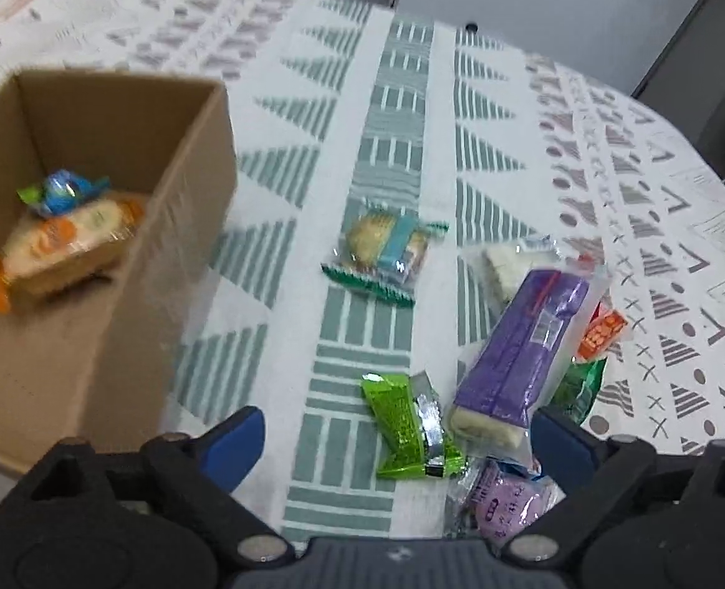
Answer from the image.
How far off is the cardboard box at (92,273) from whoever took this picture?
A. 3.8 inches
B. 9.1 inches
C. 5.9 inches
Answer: B.
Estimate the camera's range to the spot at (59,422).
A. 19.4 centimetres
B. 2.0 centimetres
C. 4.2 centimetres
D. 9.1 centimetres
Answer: A.
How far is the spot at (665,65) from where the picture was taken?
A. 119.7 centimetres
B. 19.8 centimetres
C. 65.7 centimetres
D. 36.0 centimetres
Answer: A.
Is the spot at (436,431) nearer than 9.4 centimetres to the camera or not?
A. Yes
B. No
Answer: B.
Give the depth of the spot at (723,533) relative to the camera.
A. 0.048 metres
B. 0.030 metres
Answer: A.
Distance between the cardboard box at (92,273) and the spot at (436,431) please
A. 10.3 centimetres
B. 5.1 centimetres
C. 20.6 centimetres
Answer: C.
